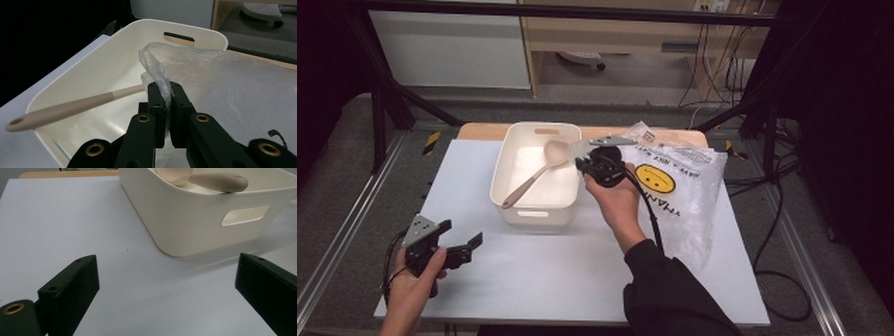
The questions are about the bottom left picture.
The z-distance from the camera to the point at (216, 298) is 176 millimetres.
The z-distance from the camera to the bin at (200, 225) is 170 millimetres.
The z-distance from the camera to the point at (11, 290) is 162 millimetres.
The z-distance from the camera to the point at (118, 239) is 228 millimetres.
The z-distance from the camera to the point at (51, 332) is 62 millimetres.
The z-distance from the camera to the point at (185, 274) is 197 millimetres.
